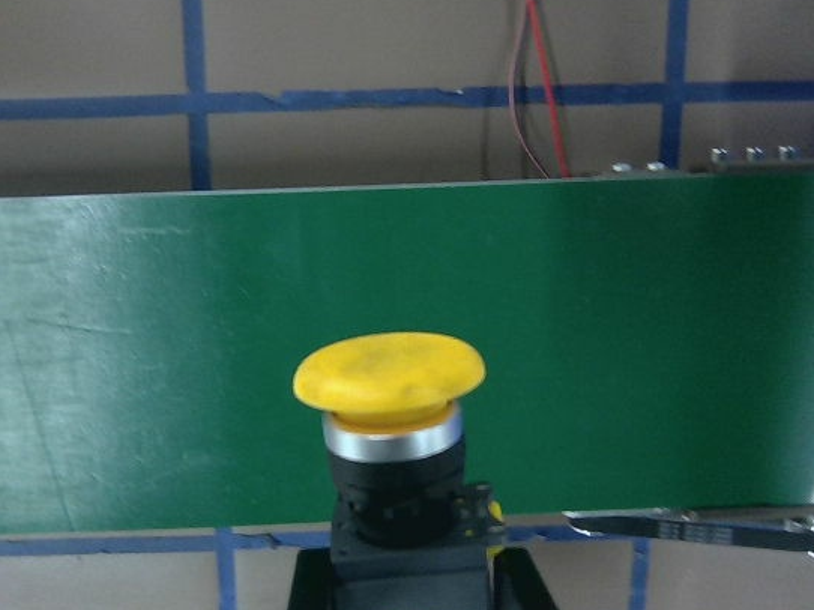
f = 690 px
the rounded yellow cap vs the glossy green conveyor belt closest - The rounded yellow cap.
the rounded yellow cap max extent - 0.04 m.
